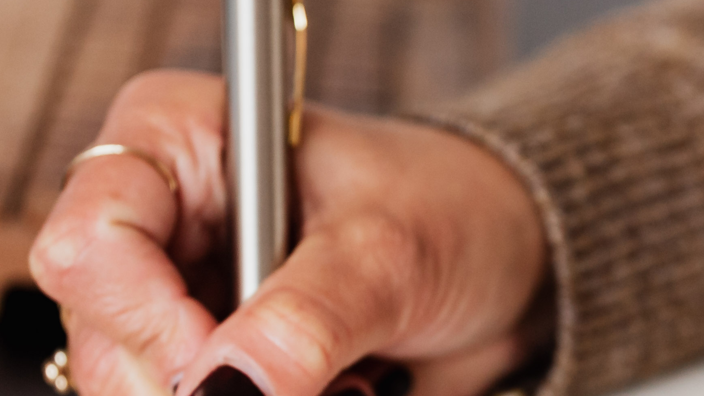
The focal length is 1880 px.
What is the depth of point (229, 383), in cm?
30.1
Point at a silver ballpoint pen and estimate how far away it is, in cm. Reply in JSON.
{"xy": [262, 123], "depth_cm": 32.6}
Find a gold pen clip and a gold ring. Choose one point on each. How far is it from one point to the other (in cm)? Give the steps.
Gold pen clip: at (299, 29), depth ≈ 33.4 cm
Gold ring: at (120, 153), depth ≈ 33.2 cm
Gap in the image plane ≈ 3.9 cm
Depth gap = 33.4 - 33.2 = 0.2 cm
Distance = sqrt(gap in the image plane^2 + depth gap^2) = sqrt(3.9^2 + 0.2^2) = 3.9 cm
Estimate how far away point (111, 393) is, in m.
0.333
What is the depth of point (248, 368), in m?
0.302
